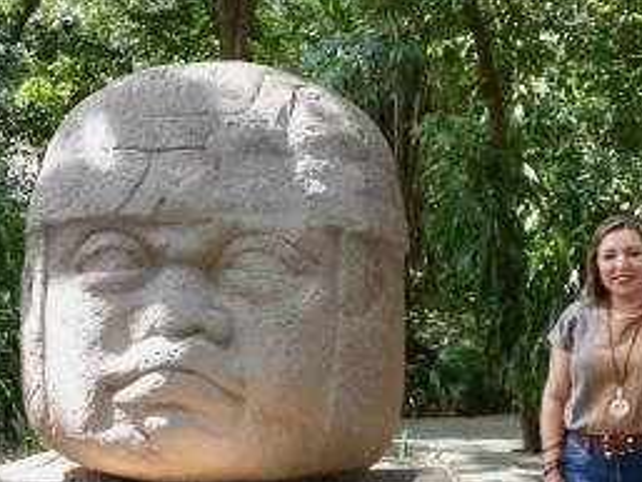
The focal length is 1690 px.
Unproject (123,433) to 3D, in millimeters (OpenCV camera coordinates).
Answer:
(-697, 680, 5985)

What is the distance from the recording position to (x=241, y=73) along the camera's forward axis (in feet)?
20.6

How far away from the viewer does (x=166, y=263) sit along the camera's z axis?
6.06 m

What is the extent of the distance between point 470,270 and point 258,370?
4709mm

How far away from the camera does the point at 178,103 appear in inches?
244

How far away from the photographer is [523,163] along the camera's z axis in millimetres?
10859

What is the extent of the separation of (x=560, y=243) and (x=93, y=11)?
6.48 metres

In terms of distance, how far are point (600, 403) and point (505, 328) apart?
6352mm

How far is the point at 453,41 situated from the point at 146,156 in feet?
16.4

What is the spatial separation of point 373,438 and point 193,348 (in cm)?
80

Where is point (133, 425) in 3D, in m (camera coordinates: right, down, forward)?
(-0.66, 0.65, 5.97)

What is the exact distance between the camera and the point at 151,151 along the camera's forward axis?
20.1 feet

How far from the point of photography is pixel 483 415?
1464cm

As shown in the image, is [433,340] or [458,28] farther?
[433,340]

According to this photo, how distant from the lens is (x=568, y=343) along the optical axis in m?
4.26

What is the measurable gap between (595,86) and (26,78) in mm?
3783

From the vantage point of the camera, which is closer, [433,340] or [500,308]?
[500,308]

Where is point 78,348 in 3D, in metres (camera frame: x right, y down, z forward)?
(-0.87, 0.38, 6.06)

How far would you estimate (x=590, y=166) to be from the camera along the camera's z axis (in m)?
11.1

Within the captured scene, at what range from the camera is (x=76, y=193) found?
241 inches
